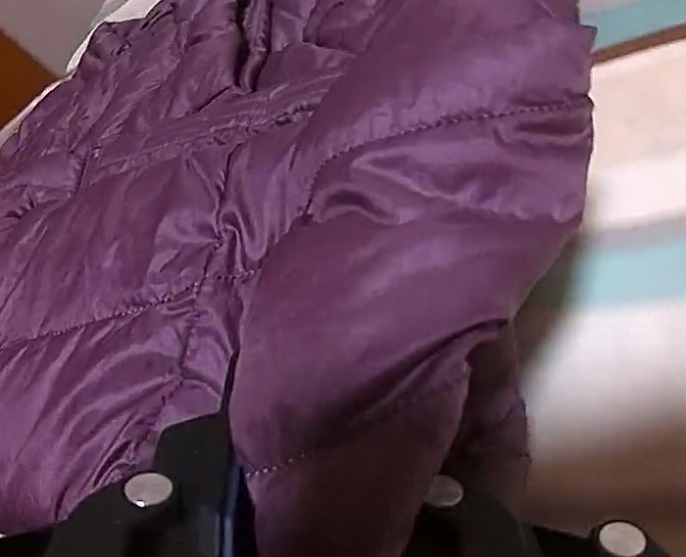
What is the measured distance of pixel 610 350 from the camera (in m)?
0.15

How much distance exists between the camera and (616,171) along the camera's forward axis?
0.570 ft

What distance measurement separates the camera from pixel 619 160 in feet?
0.57

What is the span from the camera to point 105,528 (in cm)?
7.1

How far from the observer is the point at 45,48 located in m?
1.67

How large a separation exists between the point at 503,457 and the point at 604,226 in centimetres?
8.3

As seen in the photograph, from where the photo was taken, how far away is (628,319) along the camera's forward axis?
0.492 feet

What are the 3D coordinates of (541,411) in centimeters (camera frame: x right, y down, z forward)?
(5.2, 3.5, 15.1)

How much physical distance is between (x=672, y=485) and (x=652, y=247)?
0.07 m

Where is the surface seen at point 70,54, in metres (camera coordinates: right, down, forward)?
(-0.857, -0.706, 1.681)

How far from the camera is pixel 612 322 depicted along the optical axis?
0.15m

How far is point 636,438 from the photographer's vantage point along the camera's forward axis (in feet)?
0.43

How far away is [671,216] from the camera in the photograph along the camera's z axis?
156 millimetres

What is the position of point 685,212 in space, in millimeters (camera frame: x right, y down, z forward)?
(99, -17, 153)
